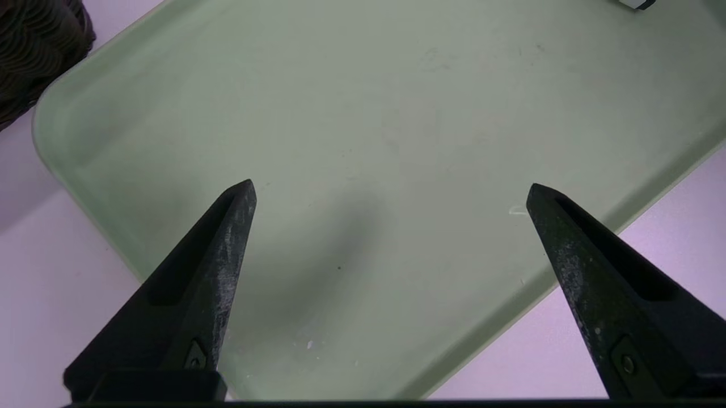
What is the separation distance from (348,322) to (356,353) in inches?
0.74

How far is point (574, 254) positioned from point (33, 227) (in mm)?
274

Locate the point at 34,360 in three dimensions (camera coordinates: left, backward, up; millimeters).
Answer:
(189, -209, -89)

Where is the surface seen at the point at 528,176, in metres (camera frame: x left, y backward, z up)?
(-0.101, -0.222, 0.018)

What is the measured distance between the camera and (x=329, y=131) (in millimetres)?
219

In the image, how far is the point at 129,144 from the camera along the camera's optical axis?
21.3 cm

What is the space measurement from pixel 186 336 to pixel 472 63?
21.6 cm

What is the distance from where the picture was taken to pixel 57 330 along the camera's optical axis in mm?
210

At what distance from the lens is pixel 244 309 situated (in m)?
0.212

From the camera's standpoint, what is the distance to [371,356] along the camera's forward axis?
0.702 feet

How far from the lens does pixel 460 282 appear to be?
8.58 inches

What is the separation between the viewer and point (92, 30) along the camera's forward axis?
0.704 feet

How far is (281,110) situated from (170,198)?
8.3 cm

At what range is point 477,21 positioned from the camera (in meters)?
0.225

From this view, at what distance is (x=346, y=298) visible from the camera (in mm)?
215

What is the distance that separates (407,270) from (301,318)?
0.068 meters

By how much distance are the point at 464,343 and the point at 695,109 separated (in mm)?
207

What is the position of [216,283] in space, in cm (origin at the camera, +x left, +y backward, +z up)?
(3.5, -8.7, -1.8)
